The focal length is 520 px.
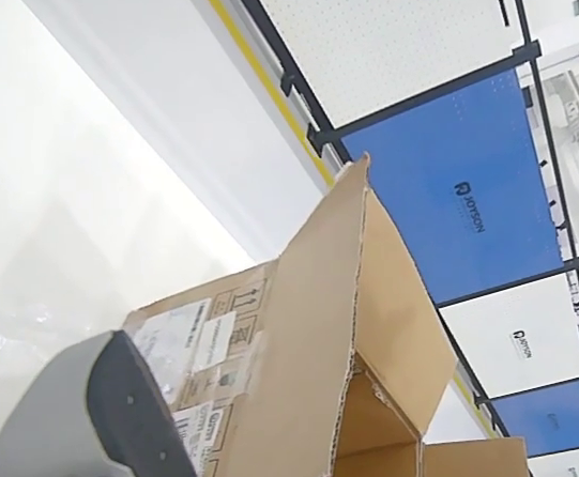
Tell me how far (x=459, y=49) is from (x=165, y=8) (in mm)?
1231

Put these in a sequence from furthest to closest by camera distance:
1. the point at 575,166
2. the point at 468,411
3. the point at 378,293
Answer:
the point at 575,166 → the point at 468,411 → the point at 378,293

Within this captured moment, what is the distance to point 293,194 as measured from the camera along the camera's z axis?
2413 millimetres

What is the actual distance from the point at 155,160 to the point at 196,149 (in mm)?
1300

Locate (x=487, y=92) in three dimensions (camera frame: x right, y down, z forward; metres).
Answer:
(0.937, -0.704, 2.475)

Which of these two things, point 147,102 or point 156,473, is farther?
point 147,102

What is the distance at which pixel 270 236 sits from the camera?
2.102 m

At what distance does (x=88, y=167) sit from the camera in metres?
0.519

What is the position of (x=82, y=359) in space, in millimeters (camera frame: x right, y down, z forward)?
(-39, 23, 103)

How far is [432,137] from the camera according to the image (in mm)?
2676

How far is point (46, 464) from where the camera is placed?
8.5 cm

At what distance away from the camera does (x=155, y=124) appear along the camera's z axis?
172.6 centimetres

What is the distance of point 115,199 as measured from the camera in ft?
1.741

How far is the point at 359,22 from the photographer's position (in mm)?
2406

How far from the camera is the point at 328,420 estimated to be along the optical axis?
7.80 inches

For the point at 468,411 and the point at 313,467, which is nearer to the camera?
the point at 313,467

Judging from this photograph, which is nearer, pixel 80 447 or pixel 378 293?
pixel 80 447

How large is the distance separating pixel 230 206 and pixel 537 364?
116.83 inches

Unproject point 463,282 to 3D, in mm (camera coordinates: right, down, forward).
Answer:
(1140, 272, 3267)

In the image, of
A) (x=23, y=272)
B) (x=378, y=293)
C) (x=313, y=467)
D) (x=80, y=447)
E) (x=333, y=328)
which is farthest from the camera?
(x=378, y=293)

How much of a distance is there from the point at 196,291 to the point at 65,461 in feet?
1.196

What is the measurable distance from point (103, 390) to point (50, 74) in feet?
1.595

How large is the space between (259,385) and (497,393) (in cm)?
423.5
